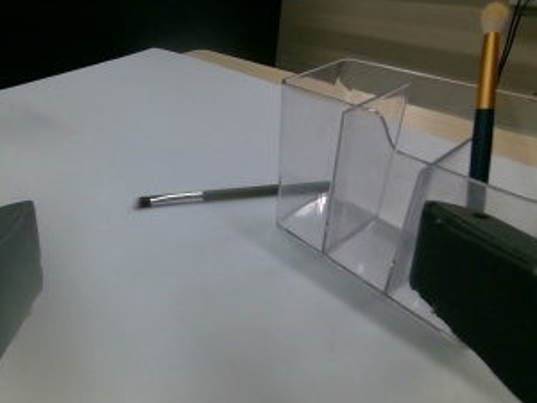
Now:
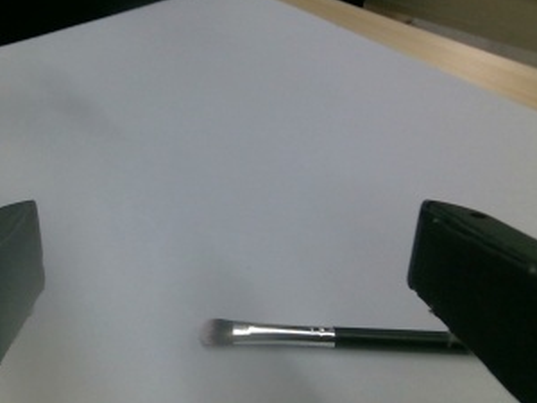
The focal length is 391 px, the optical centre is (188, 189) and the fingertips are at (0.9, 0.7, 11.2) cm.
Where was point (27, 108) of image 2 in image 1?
[12, 128]
